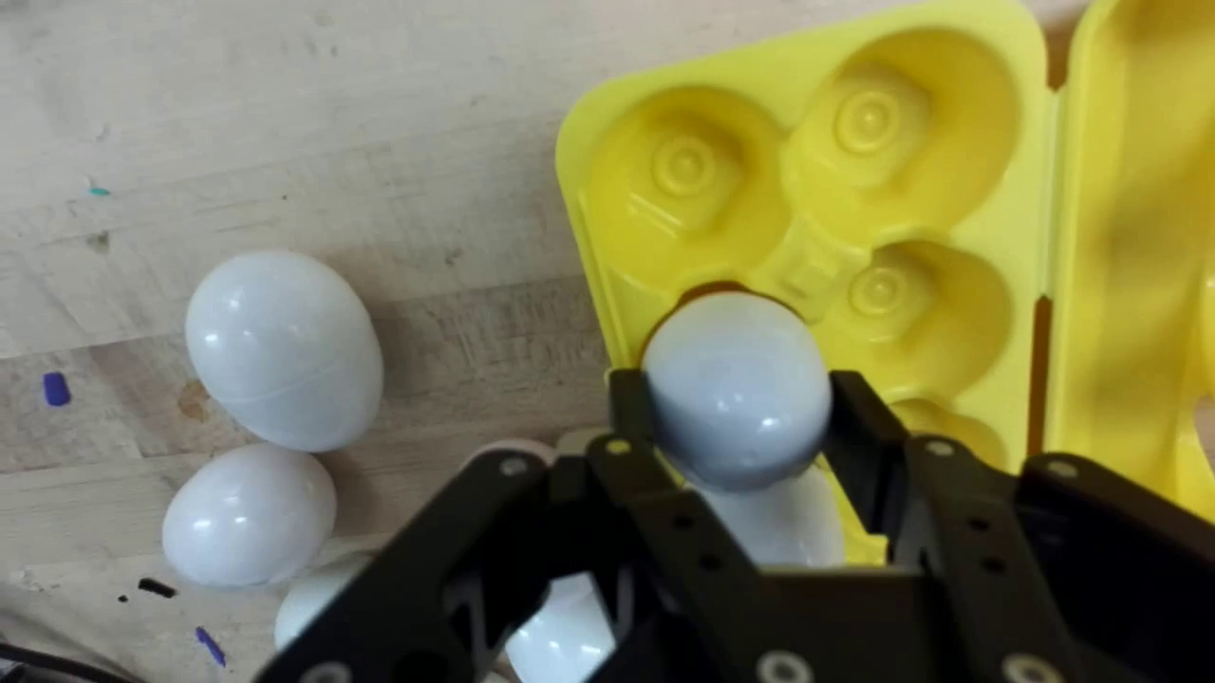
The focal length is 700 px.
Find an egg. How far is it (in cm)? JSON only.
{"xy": [280, 335], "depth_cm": 17.8}
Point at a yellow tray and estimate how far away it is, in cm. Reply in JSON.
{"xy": [850, 167], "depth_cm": 18.0}
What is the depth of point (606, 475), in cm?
11.7
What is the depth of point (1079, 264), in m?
0.17
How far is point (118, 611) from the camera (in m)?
0.30
